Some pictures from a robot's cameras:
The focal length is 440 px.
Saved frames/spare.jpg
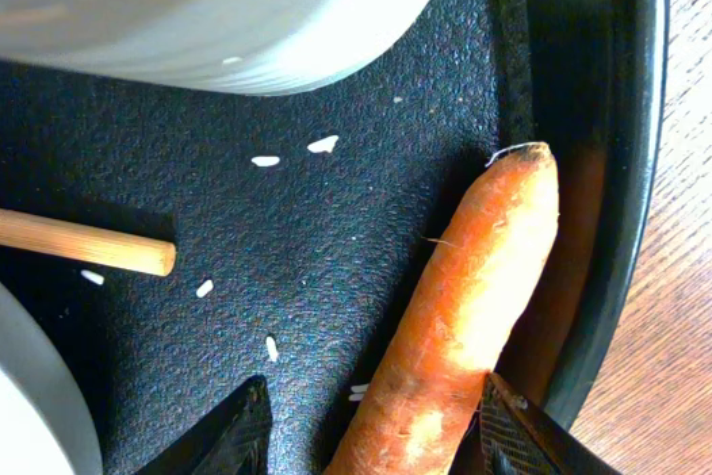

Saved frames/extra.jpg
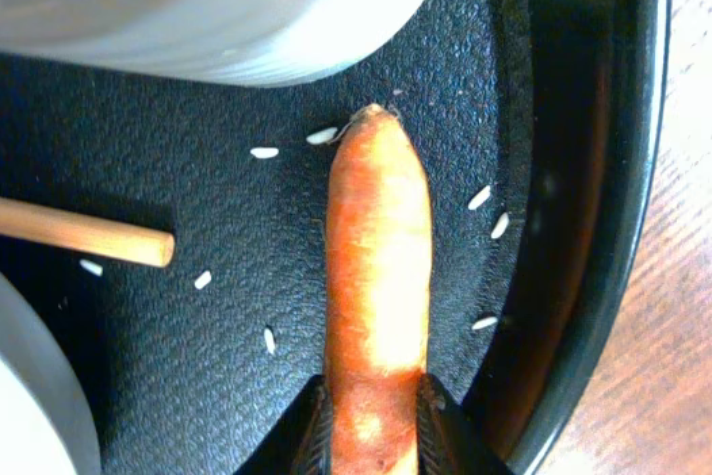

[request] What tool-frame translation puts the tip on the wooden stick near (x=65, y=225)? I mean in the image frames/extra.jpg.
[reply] Left: 0.071 m, up: 0.029 m and forward: 0.020 m
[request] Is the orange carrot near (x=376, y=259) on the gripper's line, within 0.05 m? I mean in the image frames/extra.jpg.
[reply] Yes
